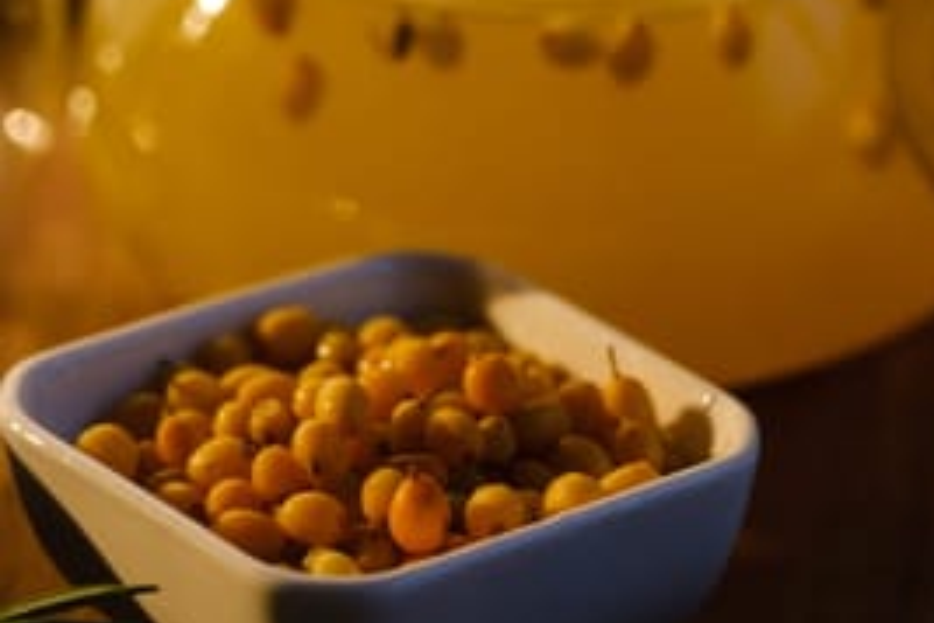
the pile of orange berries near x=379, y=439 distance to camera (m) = 0.606
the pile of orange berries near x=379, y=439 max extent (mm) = 74
